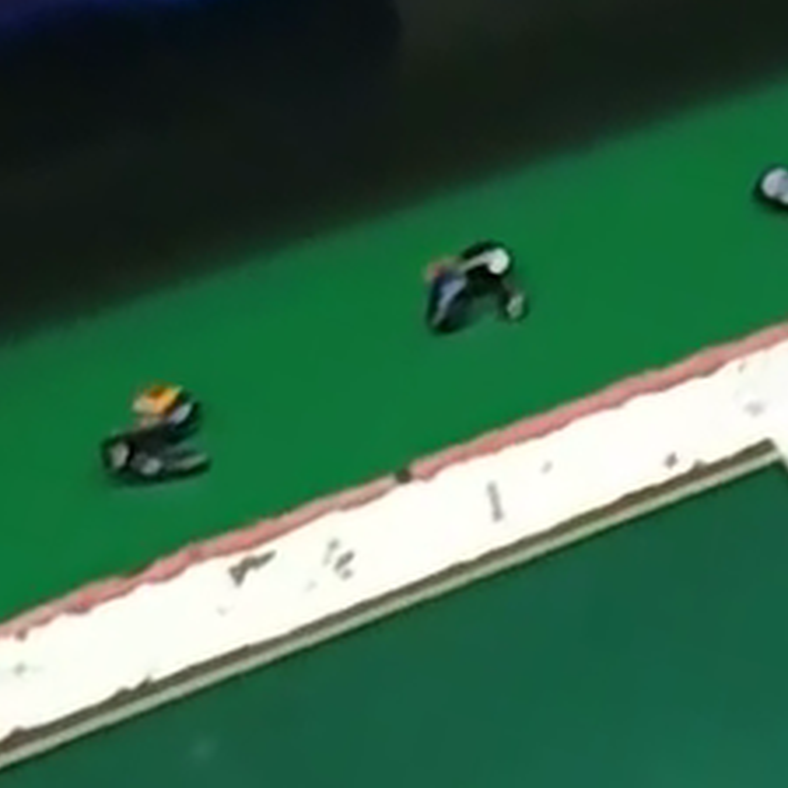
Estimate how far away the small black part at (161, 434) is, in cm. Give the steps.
Edges: (100, 458), (208, 458)
True size ~ 3.3 cm
Size in the image = 208 - 100 = 108 px
Focal length ~ 1980 px
Distance = focal length * true size / size in the image = 1980 * 3.3 / 108 = 60.5 cm
